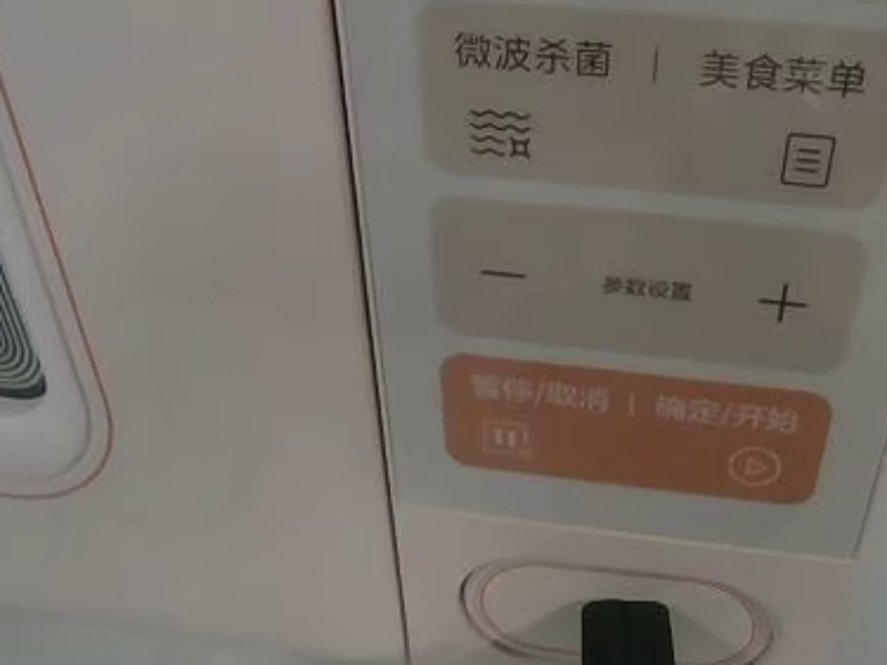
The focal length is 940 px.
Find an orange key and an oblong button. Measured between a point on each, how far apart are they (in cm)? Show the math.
Orange key: at (627, 422), depth ≈ 14.2 cm
Oblong button: at (552, 609), depth ≈ 17.0 cm
Gap across the image ≈ 4.0 cm
Depth gap = 17.0 − 14.2 = 2.8 cm
Total distance = √(gap across the image² + depth gap²) = √(4.0² + 2.8²) = 4.9 cm
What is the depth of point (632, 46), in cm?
11.0
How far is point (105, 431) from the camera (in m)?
0.164
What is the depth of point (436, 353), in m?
0.140
